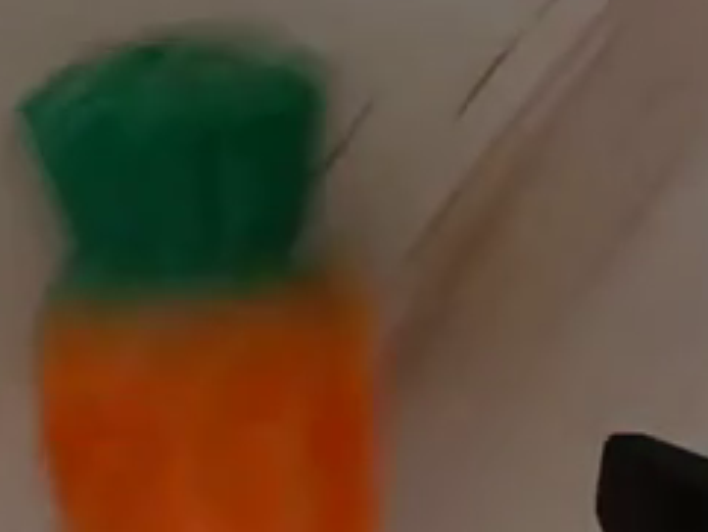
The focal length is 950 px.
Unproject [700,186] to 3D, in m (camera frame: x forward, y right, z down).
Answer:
(0.137, 0.045, -0.010)

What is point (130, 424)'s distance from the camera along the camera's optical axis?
4.05 inches

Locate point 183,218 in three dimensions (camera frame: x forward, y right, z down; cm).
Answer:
(10.5, -1.9, -0.5)

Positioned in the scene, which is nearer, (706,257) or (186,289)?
(186,289)

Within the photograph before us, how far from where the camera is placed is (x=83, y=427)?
0.10 meters

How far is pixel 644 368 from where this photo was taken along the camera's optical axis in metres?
0.14

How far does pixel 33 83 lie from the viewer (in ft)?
0.37

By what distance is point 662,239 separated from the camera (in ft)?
0.45

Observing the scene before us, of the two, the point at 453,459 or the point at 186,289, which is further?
the point at 453,459

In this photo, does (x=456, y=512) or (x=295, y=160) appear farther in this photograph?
(x=456, y=512)

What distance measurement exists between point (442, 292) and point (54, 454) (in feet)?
0.18

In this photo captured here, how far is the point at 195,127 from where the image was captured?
10.5 cm

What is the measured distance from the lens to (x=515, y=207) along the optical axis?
0.13 meters

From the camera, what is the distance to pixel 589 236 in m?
0.14

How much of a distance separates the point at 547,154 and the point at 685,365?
1.49 inches

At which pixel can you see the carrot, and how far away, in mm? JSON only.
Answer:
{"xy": [210, 504], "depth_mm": 104}

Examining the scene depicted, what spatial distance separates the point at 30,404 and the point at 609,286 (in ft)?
0.26

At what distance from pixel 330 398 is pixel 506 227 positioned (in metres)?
0.04
